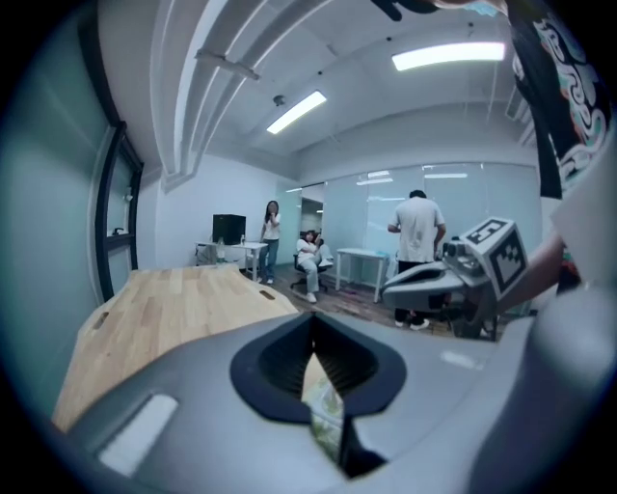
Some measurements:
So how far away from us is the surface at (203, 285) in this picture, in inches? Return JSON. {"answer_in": 25.8}
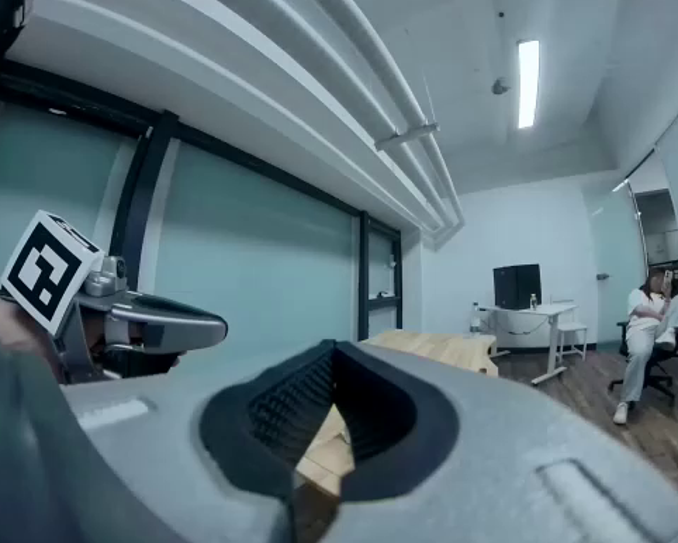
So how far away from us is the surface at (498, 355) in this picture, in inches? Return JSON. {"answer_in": 105.5}
